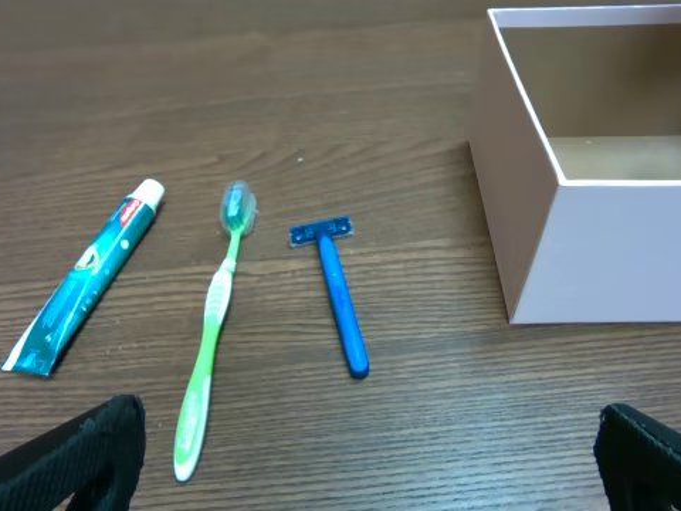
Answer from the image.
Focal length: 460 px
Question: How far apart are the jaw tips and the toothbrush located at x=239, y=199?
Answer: Approx. 24.2 centimeters.

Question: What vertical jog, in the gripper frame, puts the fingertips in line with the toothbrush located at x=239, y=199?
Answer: 2.8 centimeters down.

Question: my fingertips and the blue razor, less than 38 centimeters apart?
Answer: Yes.

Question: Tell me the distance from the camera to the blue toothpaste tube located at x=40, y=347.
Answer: Approx. 24.5 centimeters.

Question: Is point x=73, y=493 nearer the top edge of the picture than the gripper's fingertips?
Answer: No.

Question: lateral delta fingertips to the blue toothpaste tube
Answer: 18.1 centimeters to the left.

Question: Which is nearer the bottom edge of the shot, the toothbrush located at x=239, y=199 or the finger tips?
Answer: The finger tips.

